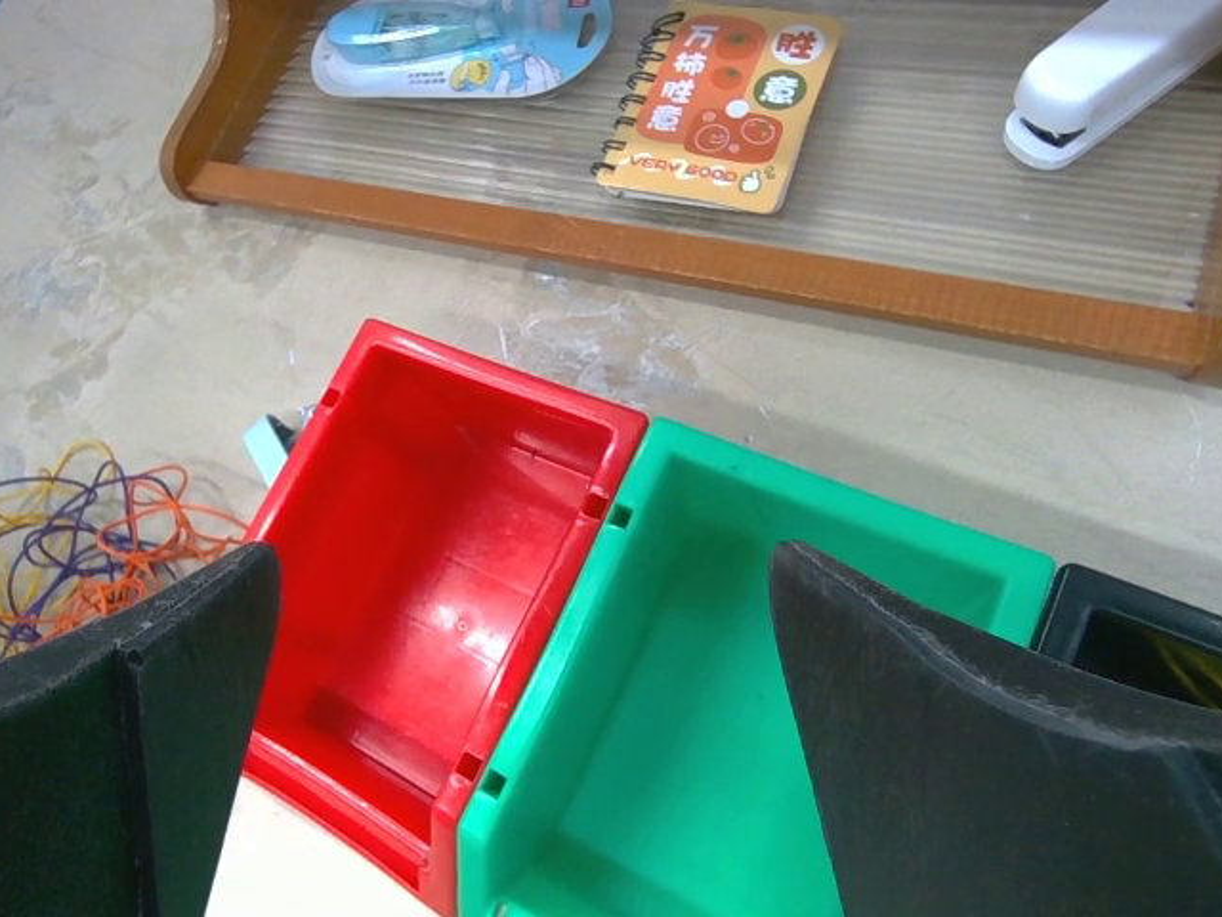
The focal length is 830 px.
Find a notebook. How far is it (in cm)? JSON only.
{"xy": [718, 85], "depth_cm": 36.3}
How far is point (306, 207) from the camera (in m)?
0.423
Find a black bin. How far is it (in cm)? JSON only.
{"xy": [1177, 648], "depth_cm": 21.1}
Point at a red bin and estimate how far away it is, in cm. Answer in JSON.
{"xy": [365, 383], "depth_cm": 31.3}
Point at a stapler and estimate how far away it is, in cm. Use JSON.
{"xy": [1129, 60], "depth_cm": 28.2}
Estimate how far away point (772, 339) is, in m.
0.349
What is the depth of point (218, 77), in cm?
45.6
